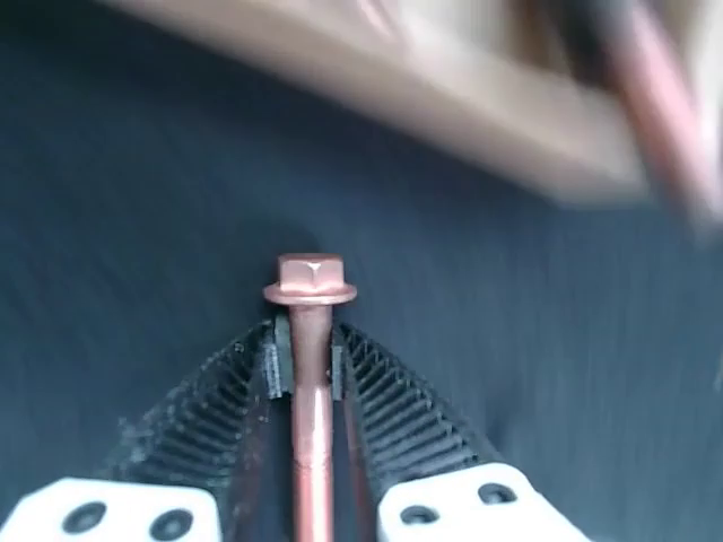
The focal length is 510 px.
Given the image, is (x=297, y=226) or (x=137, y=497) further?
(x=297, y=226)

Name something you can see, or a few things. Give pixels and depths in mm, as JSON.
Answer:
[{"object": "bolt", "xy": [311, 288], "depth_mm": 116}]

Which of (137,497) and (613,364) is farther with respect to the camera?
(613,364)

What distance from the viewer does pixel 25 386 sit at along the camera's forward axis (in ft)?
0.397

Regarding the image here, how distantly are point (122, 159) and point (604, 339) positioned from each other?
5.05 inches

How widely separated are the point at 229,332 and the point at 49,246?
1.79 inches

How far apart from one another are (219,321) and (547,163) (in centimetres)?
9.1

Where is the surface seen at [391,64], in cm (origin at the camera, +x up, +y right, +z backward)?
(5.1, 0.8, -12.4)

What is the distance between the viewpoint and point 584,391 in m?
0.136

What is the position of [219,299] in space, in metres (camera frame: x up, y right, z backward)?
(-0.006, -0.034, -0.124)

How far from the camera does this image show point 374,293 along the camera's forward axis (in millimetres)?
128

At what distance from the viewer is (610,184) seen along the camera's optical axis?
132mm

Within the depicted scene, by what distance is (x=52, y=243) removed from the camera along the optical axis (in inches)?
4.66

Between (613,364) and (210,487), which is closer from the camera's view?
(210,487)

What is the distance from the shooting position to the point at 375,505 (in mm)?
76

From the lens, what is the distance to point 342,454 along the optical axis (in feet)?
0.428

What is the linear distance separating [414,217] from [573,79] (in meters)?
0.054

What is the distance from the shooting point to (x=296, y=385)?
0.119 meters
